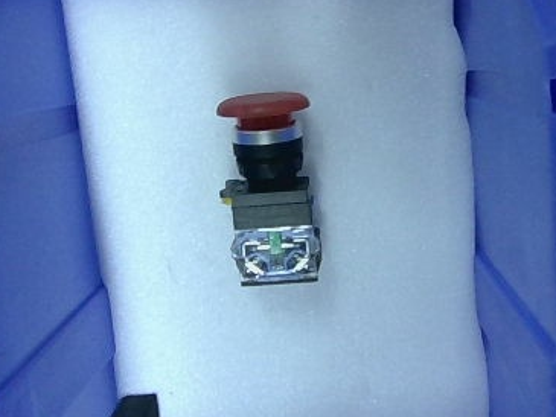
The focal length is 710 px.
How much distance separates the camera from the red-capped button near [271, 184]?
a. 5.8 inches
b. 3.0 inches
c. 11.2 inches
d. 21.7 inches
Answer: c
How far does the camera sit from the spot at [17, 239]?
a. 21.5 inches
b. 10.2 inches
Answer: b
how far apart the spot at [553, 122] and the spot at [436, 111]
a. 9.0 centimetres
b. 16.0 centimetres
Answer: a
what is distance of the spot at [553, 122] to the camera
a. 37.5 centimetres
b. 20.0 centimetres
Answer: b
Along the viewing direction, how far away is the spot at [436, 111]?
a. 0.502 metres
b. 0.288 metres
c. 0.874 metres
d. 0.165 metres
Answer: b
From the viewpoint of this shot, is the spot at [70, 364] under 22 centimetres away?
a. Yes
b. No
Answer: b
